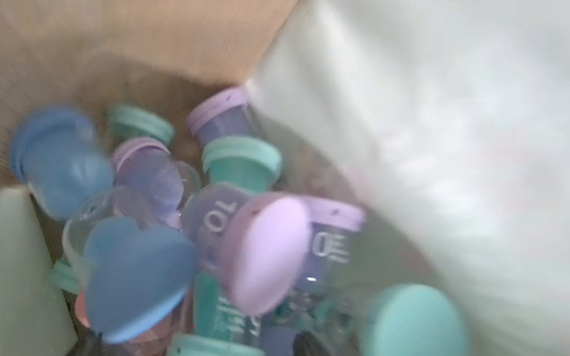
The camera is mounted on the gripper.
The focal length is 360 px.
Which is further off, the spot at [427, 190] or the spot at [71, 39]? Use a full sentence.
Given the spot at [427, 190] and the spot at [71, 39], the farther one from the lens is the spot at [427, 190].
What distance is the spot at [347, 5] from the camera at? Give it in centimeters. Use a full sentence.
The estimated depth of the spot at [347, 5] from the camera is 12.8 centimeters.
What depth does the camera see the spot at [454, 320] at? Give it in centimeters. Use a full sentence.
The camera is separated from the spot at [454, 320] by 15.6 centimeters.
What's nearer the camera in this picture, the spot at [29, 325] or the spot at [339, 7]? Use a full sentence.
When the spot at [29, 325] and the spot at [339, 7] are compared by distance to the camera, the closer is the spot at [339, 7].
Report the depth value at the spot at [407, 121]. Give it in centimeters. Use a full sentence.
As far as I can tell, the spot at [407, 121] is 14.1 centimeters from the camera.
